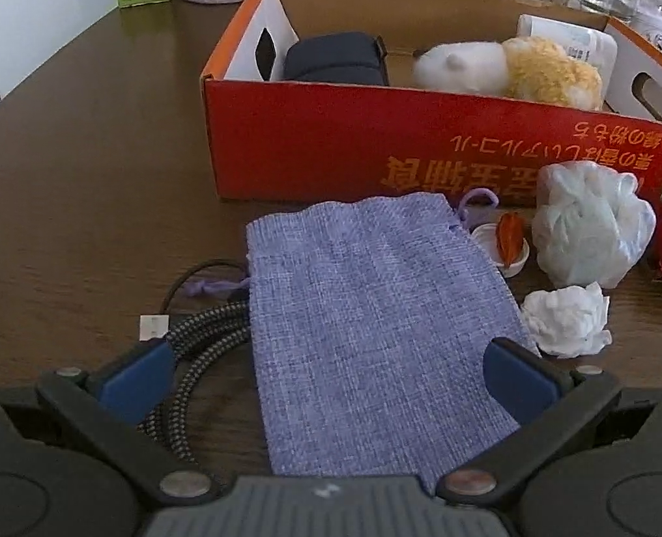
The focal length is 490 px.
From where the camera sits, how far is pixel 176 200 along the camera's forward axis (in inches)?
10.19

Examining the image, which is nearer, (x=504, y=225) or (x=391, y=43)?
(x=504, y=225)

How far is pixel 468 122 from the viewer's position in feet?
0.699

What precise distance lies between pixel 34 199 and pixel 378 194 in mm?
205

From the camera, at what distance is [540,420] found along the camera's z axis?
7.6 centimetres

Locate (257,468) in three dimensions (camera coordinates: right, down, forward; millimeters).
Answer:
(-26, 71, 160)

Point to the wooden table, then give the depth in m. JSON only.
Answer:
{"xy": [28, 204], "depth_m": 0.253}

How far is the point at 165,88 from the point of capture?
14.01 inches

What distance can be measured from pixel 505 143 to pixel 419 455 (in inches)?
6.11

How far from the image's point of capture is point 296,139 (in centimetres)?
22.4

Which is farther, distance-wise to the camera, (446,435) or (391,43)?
(391,43)

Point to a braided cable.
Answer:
(197,360)

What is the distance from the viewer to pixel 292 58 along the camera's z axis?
324mm

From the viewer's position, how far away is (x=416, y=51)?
405 millimetres

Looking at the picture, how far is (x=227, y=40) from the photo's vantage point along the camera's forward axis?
0.239 meters

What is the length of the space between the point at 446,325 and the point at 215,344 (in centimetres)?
8.7

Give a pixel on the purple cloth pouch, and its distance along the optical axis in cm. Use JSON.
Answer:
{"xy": [373, 340], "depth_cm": 16.5}

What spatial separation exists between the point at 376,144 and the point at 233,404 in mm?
134

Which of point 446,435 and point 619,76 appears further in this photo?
point 619,76

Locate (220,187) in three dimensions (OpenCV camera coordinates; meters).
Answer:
(-0.058, -0.042, 0.249)

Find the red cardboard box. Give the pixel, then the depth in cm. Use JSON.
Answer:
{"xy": [464, 151], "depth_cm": 22.6}
